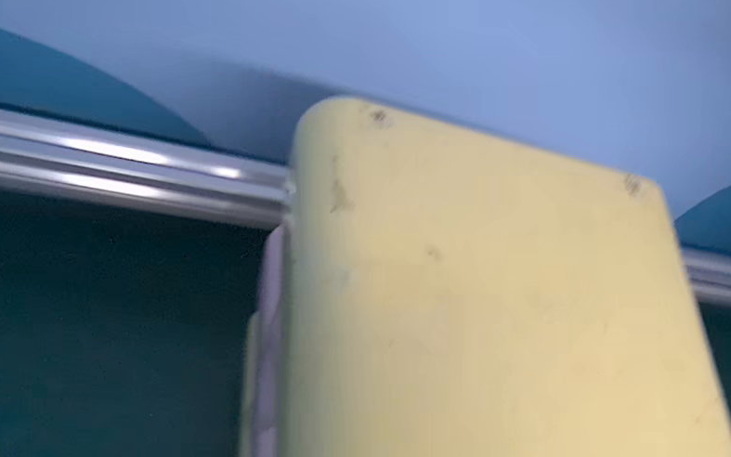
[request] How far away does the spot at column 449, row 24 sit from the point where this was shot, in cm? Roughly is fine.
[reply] 42
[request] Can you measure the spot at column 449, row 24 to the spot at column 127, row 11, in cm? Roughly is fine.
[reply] 19
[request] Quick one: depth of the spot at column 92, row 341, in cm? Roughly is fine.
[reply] 41
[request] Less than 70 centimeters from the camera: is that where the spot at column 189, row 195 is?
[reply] Yes.
